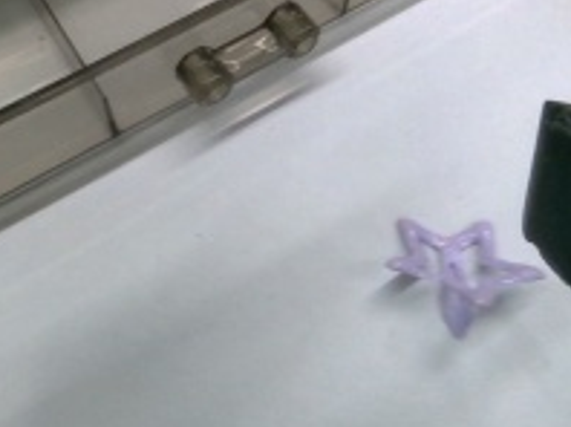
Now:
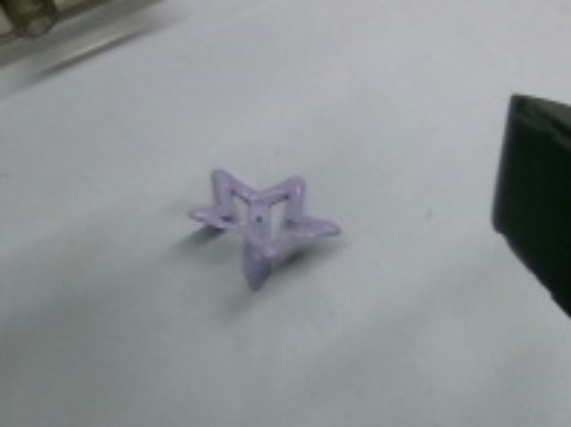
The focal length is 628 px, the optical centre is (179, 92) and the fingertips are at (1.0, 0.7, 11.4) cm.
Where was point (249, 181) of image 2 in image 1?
[435, 228]
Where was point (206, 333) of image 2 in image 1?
[416, 382]
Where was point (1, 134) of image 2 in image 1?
[190, 196]
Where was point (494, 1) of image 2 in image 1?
out of view
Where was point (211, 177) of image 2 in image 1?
[397, 226]
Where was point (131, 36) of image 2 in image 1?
[297, 92]
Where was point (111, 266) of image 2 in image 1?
[312, 319]
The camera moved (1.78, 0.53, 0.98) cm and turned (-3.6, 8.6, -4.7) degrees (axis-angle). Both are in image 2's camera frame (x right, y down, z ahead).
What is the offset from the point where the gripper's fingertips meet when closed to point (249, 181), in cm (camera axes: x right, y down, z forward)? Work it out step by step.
In image 1: (435, 228)
Lens distortion: small
Without the rotation = (435, 228) rotated by (3.6, -8.6, 4.7) degrees = (319, 197)
Parallax in x = 319 - 249 = 70 px
Pixels from centre = 319 - 179 = 140 px
Depth = (focal length × move right - pixels from centre × move ahead) / parallax = (628 × 1.78 - 140 × 0.98) / 70 = (1117.84 - 137.2) / 70 = 980.64 / 70 = 14.0 cm
Right of the camera = (x - centre x) × depth / focal length = (249 - 179) × 14.0 / 628 = 1.6 cm
Down from the camera = (y - centre y) × depth / focal length = (181 - 92) × 14.0 / 628 = 2.0 cm
Offset = (right, down, depth) - fingertips = (1.6, 2.0, 14.0) - (1.0, 0.7, 11.4) = (0.6, 1.3, 2.6) cm
Would the fingertips close on that exact spot? no
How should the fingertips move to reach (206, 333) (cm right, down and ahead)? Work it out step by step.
In image 1: (416, 382)
Lens distortion: small
Without the rotation = (416, 382) rotated by (3.6, -8.6, 4.7) degrees = (288, 338)
Parallax in x = 288 - 206 = 82 px
Pixels from centre = 288 - 179 = 109 px
Depth = (focal length × move right - pixels from centre × move ahead) / parallax = (628 × 1.78 - 109 × 0.98) / 82 = (1117.84 - 106.82) / 82 = 1011.02 / 82 = 12.3 cm
Right of the camera = (x - centre x) × depth / focal length = (206 - 179) × 12.3 / 628 = 0.5 cm
Down from the camera = (y - centre y) × depth / focal length = (333 - 92) × 12.3 / 628 = 4.7 cm
Offset = (right, down, depth) - fingertips = (0.5, 4.7, 12.3) - (1.0, 0.7, 11.4) = (-0.5, 4.0, 0.9) cm
Would the fingertips close on that exact spot? no
